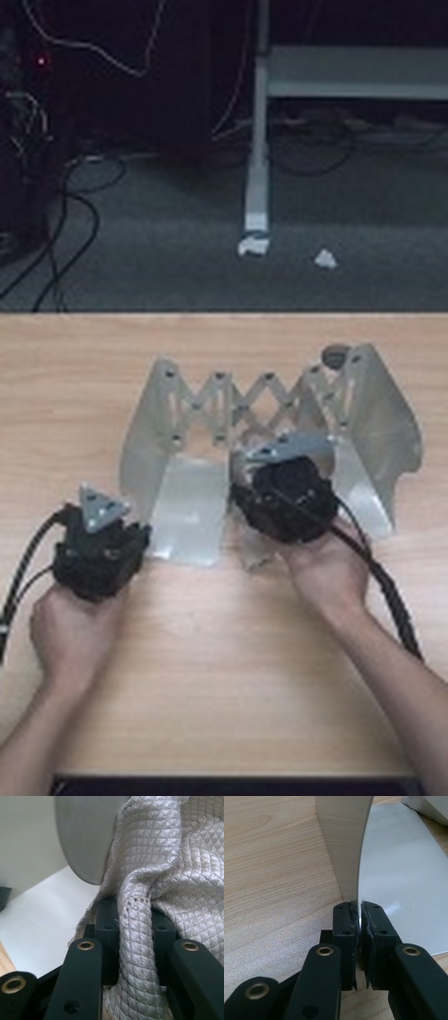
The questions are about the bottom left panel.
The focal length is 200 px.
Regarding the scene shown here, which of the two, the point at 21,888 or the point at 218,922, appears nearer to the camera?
the point at 218,922

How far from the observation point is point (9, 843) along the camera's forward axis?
0.476 ft

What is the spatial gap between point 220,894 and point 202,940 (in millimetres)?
20

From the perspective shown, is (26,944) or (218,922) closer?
(218,922)

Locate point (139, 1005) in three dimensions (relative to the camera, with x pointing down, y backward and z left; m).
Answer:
(0.035, -0.073, -0.010)

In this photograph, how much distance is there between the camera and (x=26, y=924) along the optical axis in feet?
0.55

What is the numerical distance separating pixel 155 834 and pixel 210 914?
0.04 metres

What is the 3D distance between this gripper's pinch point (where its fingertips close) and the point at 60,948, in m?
0.07

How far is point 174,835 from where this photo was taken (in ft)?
0.27

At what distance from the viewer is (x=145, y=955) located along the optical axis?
74mm

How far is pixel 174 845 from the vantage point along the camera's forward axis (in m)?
0.08

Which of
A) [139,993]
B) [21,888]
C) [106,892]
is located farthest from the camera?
[21,888]

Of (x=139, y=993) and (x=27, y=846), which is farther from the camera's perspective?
(x=27, y=846)

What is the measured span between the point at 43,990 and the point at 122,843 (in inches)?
2.60

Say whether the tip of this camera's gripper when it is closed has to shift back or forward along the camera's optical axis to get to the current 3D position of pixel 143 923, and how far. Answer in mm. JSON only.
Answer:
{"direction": "back", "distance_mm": 35}

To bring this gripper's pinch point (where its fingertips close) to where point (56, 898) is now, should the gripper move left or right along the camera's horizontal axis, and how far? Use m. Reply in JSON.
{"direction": "left", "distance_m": 0.057}

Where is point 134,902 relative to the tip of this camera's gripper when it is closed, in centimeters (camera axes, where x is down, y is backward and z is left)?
(-0.8, 3.2, -0.1)

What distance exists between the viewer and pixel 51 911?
174 millimetres

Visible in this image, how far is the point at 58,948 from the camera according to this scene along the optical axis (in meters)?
0.16

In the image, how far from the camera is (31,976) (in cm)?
6.2

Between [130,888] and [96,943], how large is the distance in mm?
27

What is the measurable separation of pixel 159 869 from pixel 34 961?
0.12 metres

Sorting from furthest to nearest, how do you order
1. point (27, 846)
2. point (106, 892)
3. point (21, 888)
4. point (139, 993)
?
1. point (21, 888)
2. point (27, 846)
3. point (106, 892)
4. point (139, 993)

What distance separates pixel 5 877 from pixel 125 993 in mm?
138

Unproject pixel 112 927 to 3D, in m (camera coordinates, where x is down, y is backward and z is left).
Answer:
(0.008, -0.080, 0.000)

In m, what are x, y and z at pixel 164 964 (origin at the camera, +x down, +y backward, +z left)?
(0.021, -0.077, -0.020)

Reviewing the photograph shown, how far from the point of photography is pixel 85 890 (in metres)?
0.18
